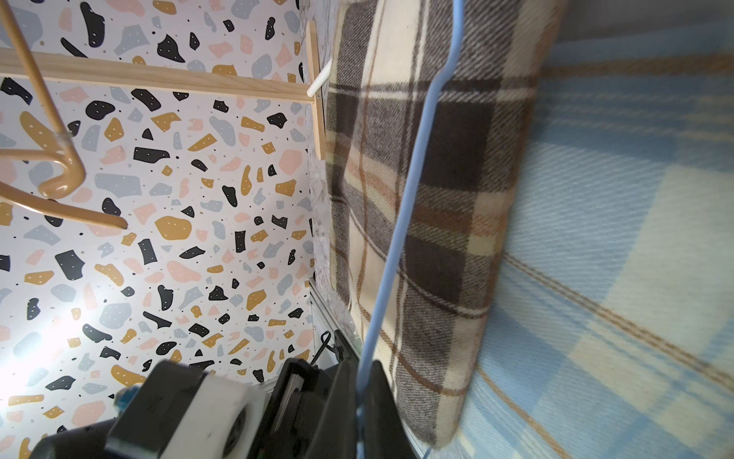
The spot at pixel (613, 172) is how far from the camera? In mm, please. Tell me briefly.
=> The spot at pixel (613, 172) sits 112 millimeters from the camera.
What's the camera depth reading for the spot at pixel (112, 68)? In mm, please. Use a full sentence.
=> Relative to the camera, the spot at pixel (112, 68) sits at a depth of 345 millimeters.
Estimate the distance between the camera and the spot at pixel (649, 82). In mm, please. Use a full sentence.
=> The distance from the camera to the spot at pixel (649, 82) is 100 millimeters.
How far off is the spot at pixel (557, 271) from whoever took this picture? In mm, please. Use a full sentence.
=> The spot at pixel (557, 271) appears at a camera distance of 137 millimeters.
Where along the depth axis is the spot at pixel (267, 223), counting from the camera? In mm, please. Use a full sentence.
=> The camera sees the spot at pixel (267, 223) at a depth of 658 millimeters.
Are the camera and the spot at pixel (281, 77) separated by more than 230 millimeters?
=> Yes.
